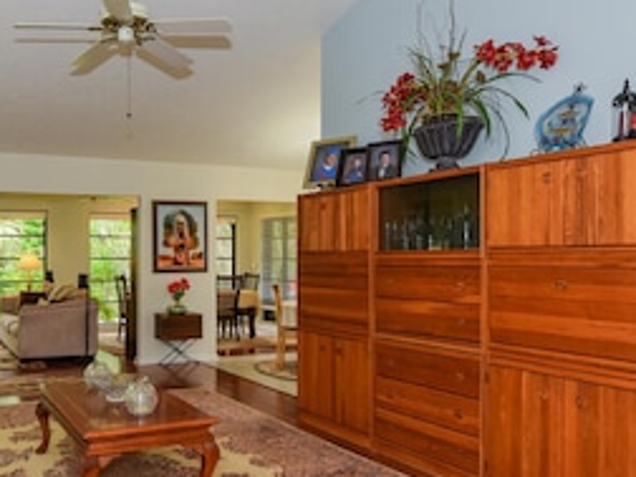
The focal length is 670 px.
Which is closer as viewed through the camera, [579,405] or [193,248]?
[579,405]

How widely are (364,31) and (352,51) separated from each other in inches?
7.0

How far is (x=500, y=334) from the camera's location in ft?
11.6

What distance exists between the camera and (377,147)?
4.60m

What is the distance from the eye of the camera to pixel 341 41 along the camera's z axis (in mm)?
5289

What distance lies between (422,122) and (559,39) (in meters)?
0.77

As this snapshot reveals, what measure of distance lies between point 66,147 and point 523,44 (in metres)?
5.03

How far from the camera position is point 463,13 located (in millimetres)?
4352

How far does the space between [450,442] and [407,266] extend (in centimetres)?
101

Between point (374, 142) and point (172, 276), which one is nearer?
point (374, 142)

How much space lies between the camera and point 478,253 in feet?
12.1

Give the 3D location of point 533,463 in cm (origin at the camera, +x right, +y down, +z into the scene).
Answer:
(97, 106, 337)

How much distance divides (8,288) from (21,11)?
747 centimetres

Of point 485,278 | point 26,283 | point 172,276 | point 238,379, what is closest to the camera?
point 485,278

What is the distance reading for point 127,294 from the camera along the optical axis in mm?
8681

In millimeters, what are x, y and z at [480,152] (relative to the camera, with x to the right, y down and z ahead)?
(885, -483, 4231)

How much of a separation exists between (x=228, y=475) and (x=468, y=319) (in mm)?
1549

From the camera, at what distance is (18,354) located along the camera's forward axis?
23.9ft

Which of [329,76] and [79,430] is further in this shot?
[329,76]

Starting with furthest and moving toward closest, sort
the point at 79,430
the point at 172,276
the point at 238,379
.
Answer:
1. the point at 172,276
2. the point at 238,379
3. the point at 79,430

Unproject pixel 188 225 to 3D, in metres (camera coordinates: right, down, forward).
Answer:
(-1.65, -0.15, 8.19)

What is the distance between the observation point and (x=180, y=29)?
336 cm

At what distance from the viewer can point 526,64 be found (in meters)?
3.92
